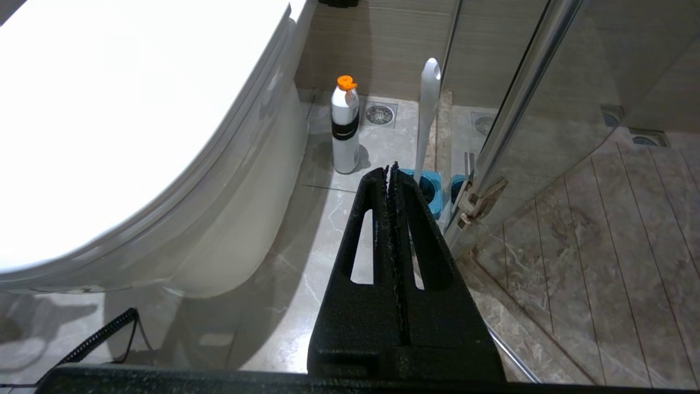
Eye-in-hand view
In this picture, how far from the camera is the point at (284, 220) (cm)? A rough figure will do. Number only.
48

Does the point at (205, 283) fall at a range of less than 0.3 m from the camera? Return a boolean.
false

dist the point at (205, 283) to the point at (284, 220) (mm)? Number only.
136

